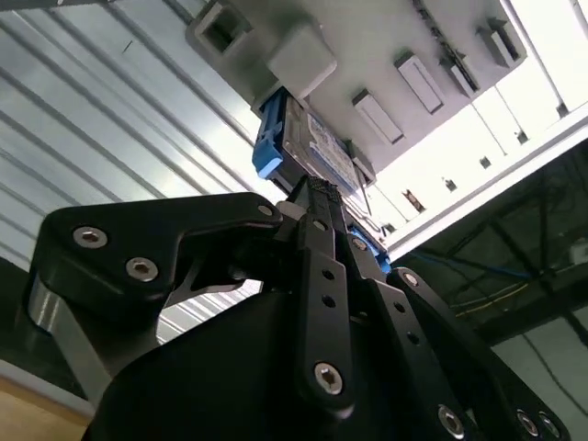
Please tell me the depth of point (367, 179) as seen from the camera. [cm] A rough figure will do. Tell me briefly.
The estimated depth of point (367, 179) from the camera is 34 centimeters.

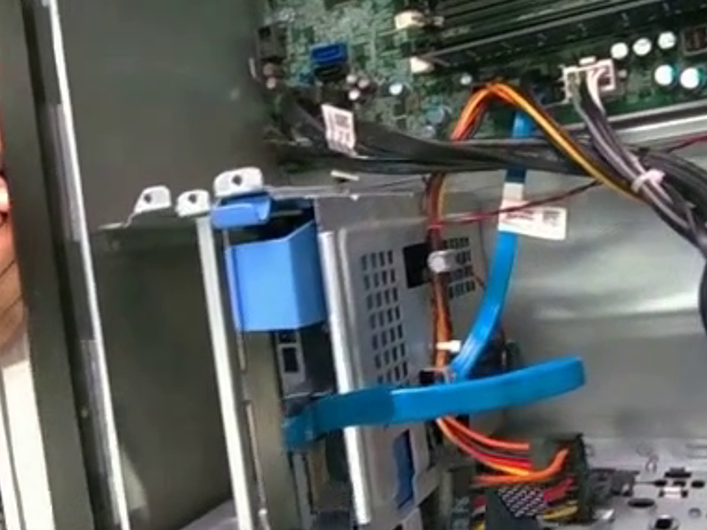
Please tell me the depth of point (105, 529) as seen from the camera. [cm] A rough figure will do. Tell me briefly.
The estimated depth of point (105, 529) from the camera is 24 centimeters.

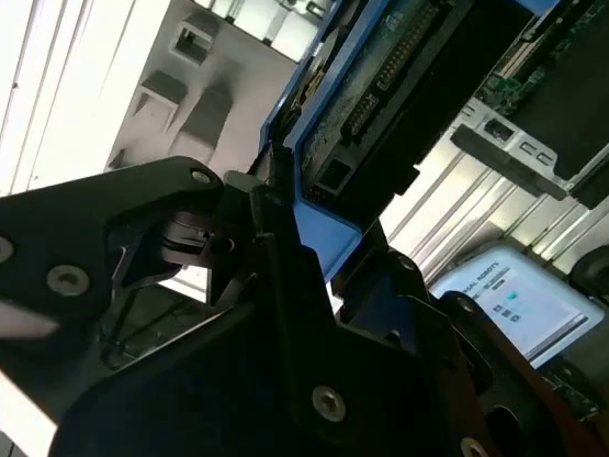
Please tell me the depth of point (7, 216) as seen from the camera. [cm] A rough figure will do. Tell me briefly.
The estimated depth of point (7, 216) from the camera is 7 centimeters.

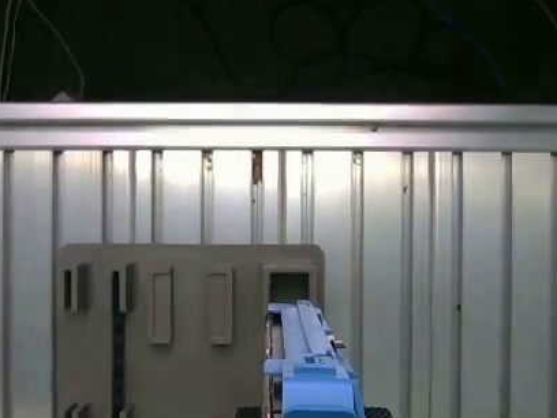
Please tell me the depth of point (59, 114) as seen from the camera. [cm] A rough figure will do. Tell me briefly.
The estimated depth of point (59, 114) from the camera is 43 centimeters.

